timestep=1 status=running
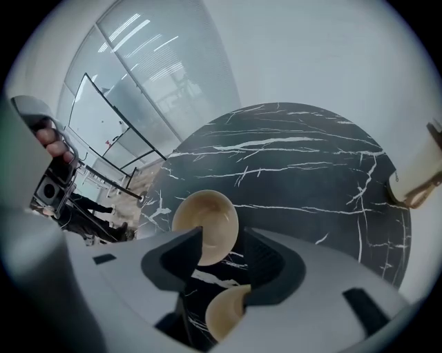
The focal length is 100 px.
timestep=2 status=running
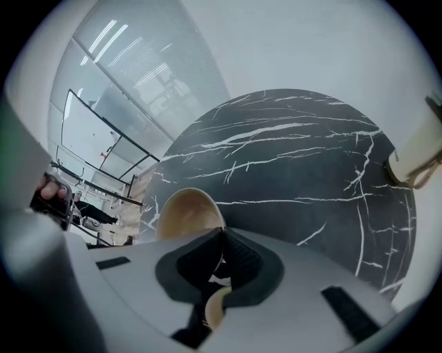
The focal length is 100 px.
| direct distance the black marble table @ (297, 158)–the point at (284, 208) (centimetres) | 10 |
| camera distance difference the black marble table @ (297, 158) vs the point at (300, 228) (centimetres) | 5 |
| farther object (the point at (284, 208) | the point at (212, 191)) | point at (212, 191) |
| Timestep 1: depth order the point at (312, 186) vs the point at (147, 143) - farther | point at (147, 143) |
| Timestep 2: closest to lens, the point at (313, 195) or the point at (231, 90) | point at (313, 195) |
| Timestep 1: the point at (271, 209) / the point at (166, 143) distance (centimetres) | 191 |
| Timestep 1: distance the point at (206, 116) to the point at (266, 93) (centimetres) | 84 |
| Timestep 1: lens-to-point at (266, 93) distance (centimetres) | 94 |
